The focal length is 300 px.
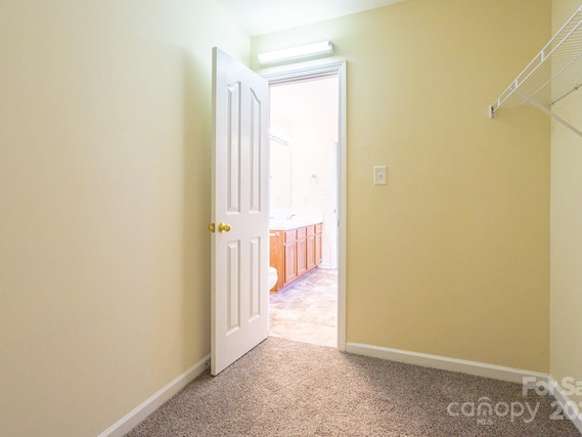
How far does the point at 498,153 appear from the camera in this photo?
179cm

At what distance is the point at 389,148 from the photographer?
2.03 m

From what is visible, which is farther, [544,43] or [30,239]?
[544,43]

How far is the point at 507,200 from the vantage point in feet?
5.81

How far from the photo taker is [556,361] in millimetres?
1626

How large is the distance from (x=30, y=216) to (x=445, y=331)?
2197mm

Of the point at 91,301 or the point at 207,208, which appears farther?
the point at 207,208

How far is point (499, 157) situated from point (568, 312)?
2.98 ft

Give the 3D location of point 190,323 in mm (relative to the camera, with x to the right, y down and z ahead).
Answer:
(-604, 638, 1862)

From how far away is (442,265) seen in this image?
6.30ft

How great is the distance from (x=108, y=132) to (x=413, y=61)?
6.01 ft

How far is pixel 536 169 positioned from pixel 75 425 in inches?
101

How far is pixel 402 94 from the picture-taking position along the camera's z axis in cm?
200

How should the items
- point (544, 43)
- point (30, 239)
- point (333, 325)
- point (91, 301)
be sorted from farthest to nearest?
point (333, 325)
point (544, 43)
point (91, 301)
point (30, 239)

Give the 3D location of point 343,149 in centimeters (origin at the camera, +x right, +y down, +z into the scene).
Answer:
(37, -49, 215)

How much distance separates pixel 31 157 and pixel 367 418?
1.81m

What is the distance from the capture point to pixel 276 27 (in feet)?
7.52

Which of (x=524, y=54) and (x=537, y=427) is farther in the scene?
(x=524, y=54)

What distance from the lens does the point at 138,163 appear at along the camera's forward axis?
4.90ft

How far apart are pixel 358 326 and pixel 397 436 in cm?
80

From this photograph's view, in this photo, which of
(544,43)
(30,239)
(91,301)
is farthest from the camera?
(544,43)

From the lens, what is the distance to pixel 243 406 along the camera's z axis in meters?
1.60

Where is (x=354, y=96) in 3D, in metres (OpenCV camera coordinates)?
(0.45, -0.86, 2.13)
